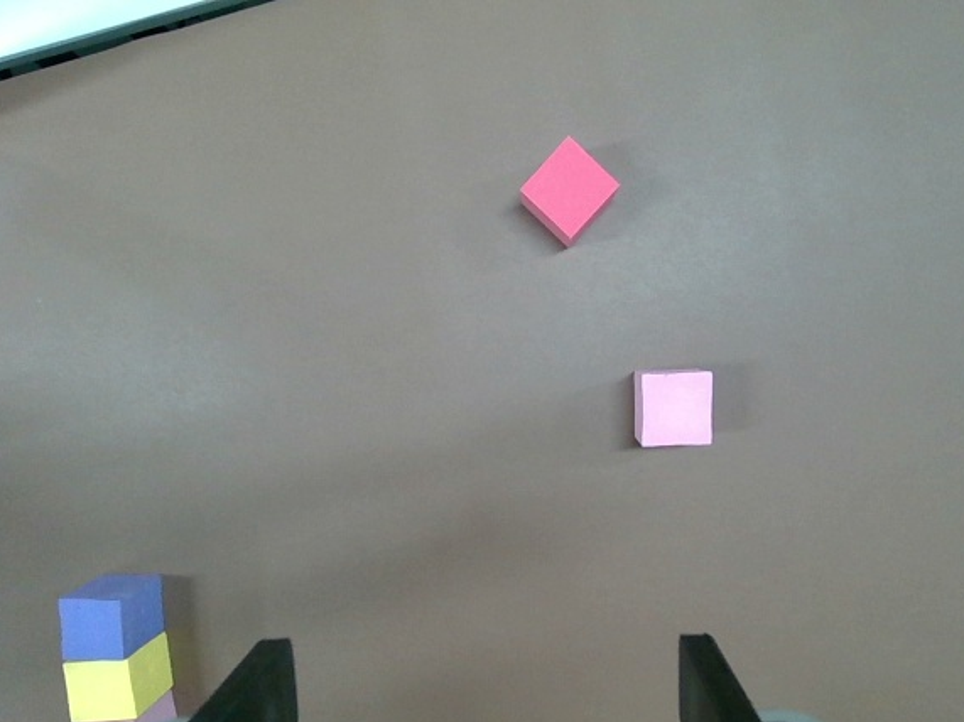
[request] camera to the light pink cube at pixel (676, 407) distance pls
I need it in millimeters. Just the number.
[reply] 564
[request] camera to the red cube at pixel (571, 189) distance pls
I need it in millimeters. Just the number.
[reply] 548
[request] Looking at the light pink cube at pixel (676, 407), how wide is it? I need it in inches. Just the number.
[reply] 2.7
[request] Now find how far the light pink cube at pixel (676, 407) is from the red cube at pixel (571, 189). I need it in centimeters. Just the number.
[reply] 20.5
